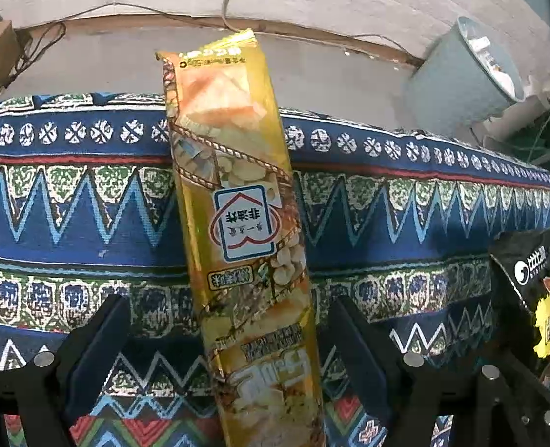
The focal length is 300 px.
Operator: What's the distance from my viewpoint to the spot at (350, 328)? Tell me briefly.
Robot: Looks like 9.6 centimeters.
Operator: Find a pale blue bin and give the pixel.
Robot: (463, 79)
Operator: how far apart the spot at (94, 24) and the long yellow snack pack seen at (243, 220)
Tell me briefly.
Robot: About 75.3 centimeters.
